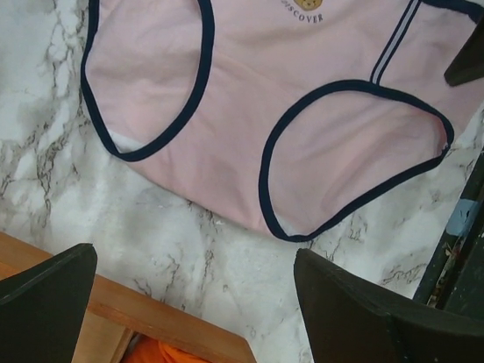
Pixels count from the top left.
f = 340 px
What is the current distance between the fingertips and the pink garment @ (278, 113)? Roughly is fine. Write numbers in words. fifteen centimetres
